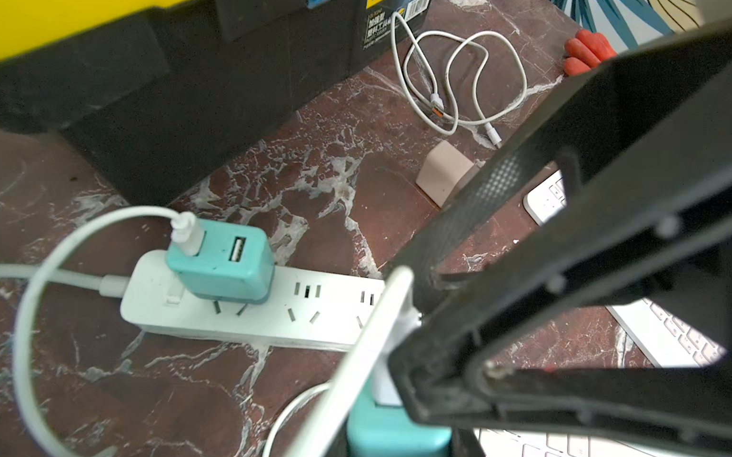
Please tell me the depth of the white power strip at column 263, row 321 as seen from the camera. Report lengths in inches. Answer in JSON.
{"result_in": 7.6}
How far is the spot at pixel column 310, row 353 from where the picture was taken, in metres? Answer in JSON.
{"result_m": 0.212}
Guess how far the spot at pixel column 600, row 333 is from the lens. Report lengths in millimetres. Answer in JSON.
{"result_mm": 250}
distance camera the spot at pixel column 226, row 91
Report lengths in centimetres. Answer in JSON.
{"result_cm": 20.5}
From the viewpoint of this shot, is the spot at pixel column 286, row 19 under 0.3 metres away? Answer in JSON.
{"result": true}
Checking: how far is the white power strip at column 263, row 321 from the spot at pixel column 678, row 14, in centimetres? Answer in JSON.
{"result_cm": 63.3}
